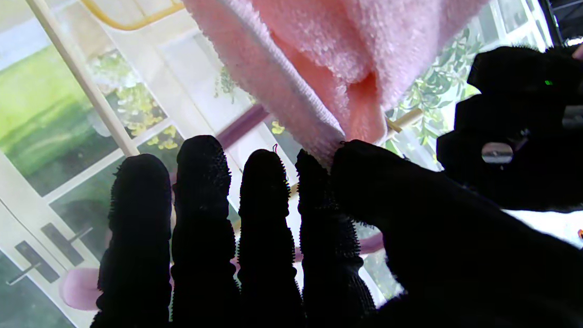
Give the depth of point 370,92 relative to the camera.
11.5 centimetres
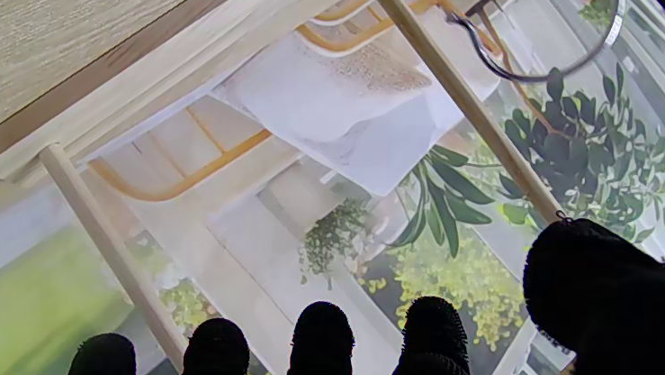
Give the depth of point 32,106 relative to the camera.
28.6 centimetres
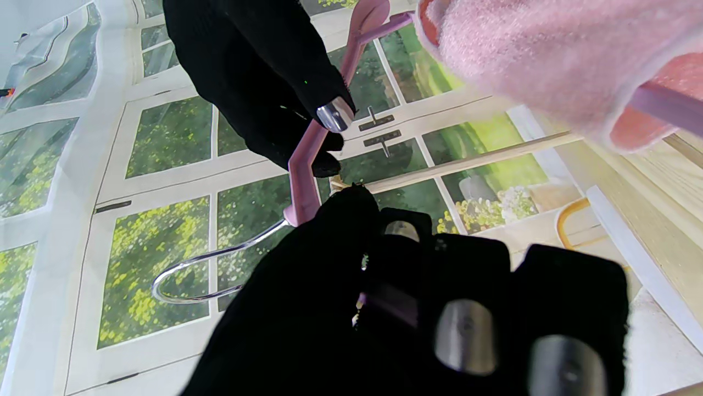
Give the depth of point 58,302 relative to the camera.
46.2 centimetres
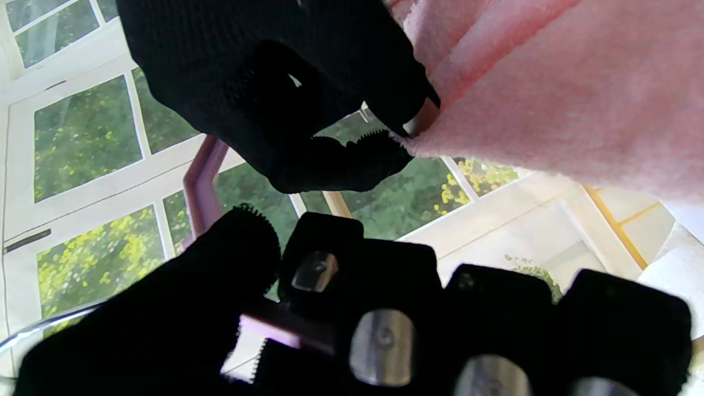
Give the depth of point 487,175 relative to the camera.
50.7 centimetres
